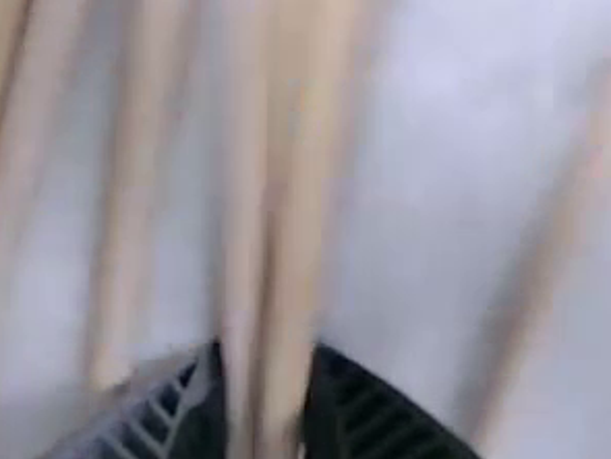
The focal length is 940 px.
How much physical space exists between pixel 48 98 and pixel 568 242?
7.5 cm

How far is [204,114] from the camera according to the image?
13.4 cm

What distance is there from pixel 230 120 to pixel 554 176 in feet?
0.149

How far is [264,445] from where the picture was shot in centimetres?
14.9

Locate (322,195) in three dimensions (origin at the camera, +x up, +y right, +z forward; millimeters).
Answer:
(5, 2, 136)

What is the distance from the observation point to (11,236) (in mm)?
139

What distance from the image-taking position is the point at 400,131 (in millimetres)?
129

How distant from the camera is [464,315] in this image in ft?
0.456

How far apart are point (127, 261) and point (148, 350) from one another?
0.018 meters

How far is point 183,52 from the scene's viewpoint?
0.129 metres

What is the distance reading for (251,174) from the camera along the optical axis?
135 mm

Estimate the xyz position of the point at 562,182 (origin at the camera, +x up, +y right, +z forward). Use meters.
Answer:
(0.006, 0.035, 0.130)

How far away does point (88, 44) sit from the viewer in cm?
13.1

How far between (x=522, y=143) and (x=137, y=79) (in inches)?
2.10

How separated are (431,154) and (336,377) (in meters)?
0.036

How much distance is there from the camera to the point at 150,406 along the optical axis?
0.130 m

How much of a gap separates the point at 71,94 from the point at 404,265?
0.177 ft

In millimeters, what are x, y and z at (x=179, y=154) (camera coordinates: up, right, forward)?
(11, -19, 137)
